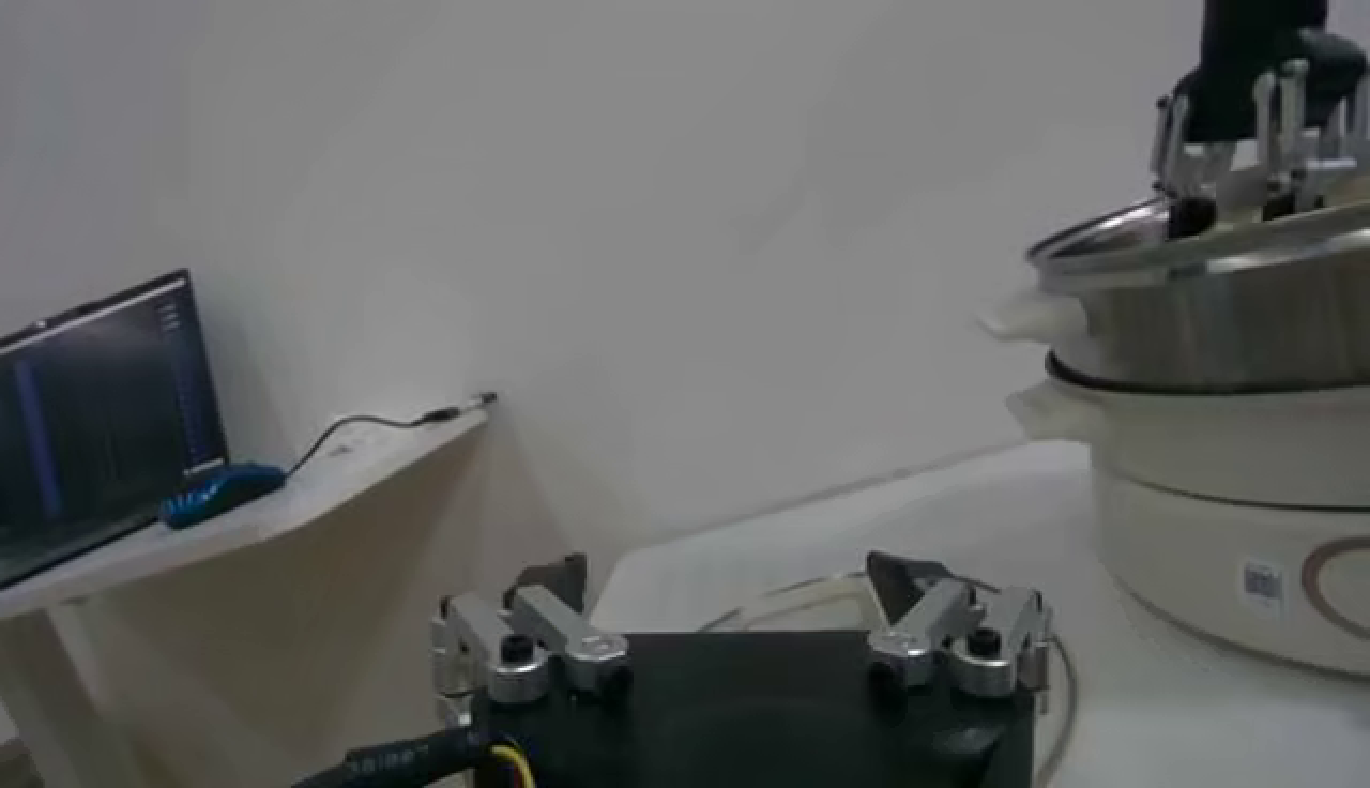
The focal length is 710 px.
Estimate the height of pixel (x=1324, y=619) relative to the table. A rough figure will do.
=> 4 centimeters.
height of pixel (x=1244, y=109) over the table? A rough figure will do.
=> 27 centimeters.
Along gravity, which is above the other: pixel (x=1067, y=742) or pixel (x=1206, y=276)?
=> Pixel (x=1206, y=276).
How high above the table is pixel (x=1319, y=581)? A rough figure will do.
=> 6 centimeters.
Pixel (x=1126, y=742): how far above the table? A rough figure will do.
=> 0 centimeters.
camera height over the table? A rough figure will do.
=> 28 centimeters.
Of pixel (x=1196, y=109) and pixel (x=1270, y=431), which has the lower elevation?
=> Pixel (x=1270, y=431).
